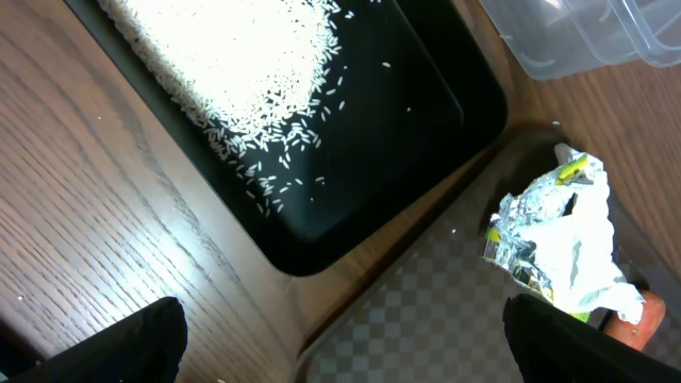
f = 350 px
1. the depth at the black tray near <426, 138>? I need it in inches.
Roughly 10.1 in.
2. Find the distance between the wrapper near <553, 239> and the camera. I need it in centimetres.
Roughly 25.0 cm.
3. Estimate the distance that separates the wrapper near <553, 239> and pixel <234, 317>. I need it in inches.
Roughly 9.4 in.
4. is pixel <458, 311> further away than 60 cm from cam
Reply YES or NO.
NO.
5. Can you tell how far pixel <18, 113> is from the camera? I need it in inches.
Roughly 8.3 in.
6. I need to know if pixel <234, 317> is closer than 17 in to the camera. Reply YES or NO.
YES.
